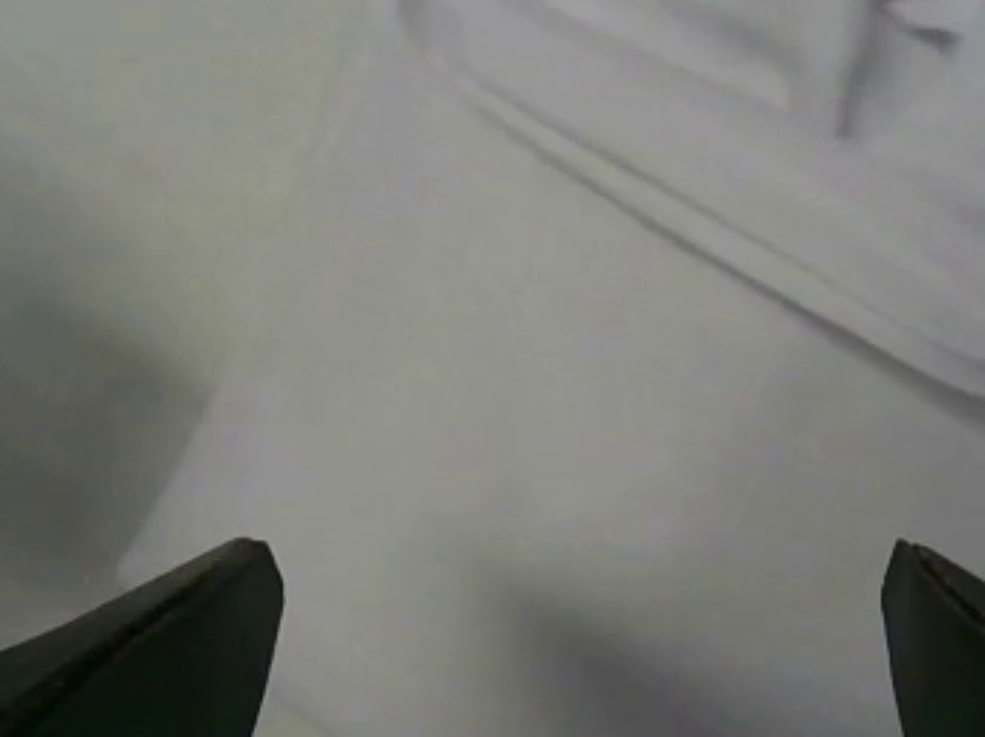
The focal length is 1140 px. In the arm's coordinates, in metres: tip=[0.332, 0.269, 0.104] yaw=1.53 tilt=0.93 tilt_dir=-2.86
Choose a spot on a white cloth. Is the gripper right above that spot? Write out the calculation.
White cloth: pixel (584, 495)
Where the gripper would land: (762, 515)
Error right in the image ≈ -0.040 m
Error up in the image ≈ 0.002 m
Image right, in the arm's axes = (cos(yaw), sin(yaw)) = (cos(1.53), sin(1.53)) = (0.041, 0.999)
Image up, in the arm's axes = (-sin(yaw), cos(yaw)) = (-0.999, 0.041)
Move = error right × image right + error up × image up = -0.040 × (0.041, 0.999) + 0.002 × (-0.999, 0.041) = (-0.004, -0.040) m
Target = tip + move = (0.332, 0.269) + (-0.004, -0.040) = (0.328, 0.229) m
Length of the move = √((-0.004)² + (-0.040)²) = 0.040 m
Lined up (within 0.02 m)? 0.040 ≥ 0.02, so no
